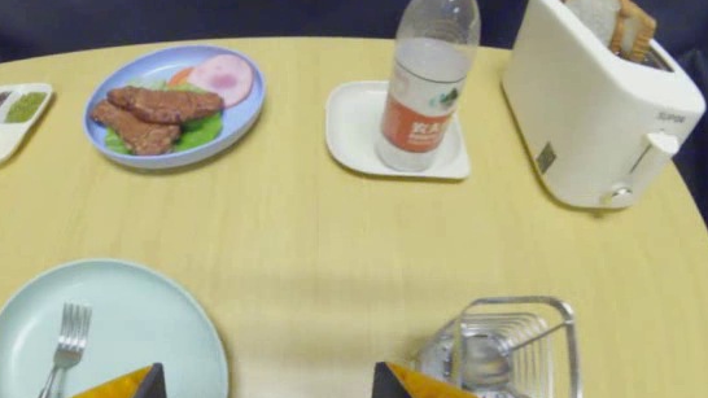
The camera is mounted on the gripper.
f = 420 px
Looking through the camera, the surface at (359, 355) is about 285 mm away.
Measured from the camera, the metal fork at (65, 351) is 242 mm away.
Along the camera's viewing axis, the pale green plate at (156, 328) is 271 mm out.
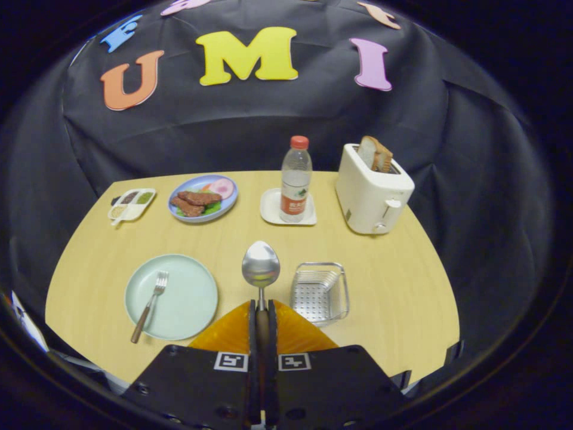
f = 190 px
Looking through the camera, the spoon at (261, 269) is about 135 mm away.
Measured from the camera, the plate at (188, 298) is 291 mm away.
Along the camera's viewing axis, the surface at (227, 346) is 70 mm out.
